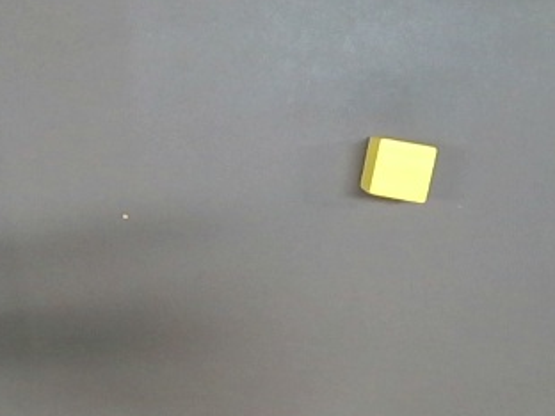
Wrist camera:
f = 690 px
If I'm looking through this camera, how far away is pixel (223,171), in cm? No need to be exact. 64 centimeters
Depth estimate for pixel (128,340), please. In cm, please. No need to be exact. 66 centimeters
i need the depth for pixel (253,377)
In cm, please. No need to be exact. 67 centimeters
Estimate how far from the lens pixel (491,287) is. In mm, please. 668 millimeters
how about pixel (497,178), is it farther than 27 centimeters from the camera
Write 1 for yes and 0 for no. 1
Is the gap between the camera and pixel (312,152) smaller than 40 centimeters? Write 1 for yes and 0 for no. 0
